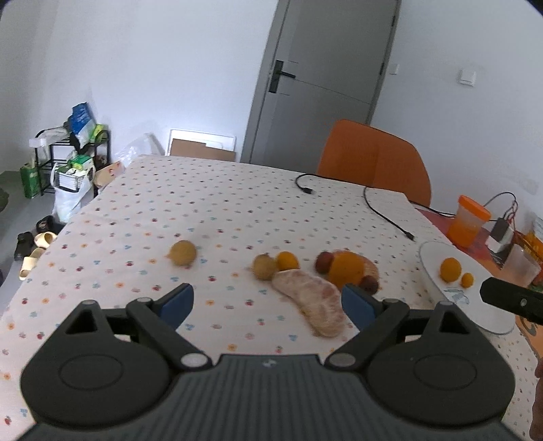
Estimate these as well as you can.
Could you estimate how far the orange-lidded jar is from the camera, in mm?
About 468 mm.
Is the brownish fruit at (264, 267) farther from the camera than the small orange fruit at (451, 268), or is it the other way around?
The small orange fruit.
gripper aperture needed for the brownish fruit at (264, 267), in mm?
About 26 mm.
